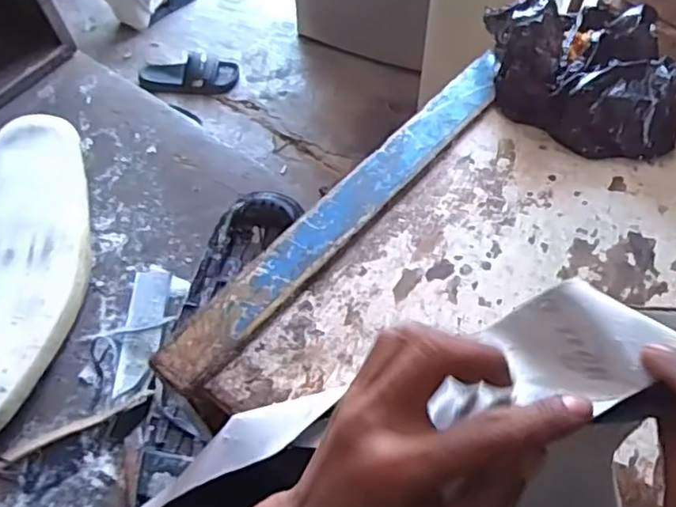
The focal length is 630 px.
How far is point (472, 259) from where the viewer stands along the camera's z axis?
57.0cm

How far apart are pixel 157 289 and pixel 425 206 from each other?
2.855 ft

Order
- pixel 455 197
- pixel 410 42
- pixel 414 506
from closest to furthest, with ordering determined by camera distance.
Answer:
pixel 414 506 < pixel 455 197 < pixel 410 42

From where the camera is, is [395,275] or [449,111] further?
[449,111]

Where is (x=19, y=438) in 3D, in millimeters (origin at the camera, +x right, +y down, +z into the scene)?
(-562, 332, 1176)

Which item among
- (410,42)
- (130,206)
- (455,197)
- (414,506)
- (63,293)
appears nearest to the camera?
(414,506)

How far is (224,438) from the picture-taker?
495 millimetres

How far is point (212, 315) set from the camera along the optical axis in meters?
0.536

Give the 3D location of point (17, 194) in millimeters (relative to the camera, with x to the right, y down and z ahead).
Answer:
(-658, -122, 1378)

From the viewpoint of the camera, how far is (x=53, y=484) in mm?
1145

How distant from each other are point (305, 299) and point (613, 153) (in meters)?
0.344

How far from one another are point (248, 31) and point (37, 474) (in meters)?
1.362

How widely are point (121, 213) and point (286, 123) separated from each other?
543mm

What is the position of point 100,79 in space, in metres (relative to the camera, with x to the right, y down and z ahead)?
(-0.602, -0.446, 1.690)

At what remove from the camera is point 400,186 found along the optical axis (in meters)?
0.610

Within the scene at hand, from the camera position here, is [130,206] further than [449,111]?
Yes

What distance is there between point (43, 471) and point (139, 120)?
83.9cm

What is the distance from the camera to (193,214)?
1454mm

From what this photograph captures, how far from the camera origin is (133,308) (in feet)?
4.302

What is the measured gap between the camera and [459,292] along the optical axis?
1.806 ft

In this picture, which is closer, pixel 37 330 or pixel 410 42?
pixel 37 330

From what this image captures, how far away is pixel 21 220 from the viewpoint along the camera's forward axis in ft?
4.459

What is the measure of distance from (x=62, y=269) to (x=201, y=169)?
0.379 metres
